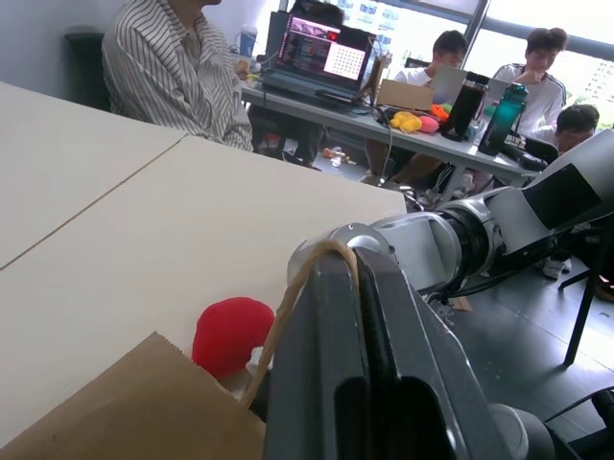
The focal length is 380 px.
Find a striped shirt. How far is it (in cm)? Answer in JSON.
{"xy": [169, 76], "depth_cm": 90.0}
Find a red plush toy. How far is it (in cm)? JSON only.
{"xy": [233, 326], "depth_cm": 28.4}
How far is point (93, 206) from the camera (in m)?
0.453
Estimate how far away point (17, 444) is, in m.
0.121
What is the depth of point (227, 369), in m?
0.281
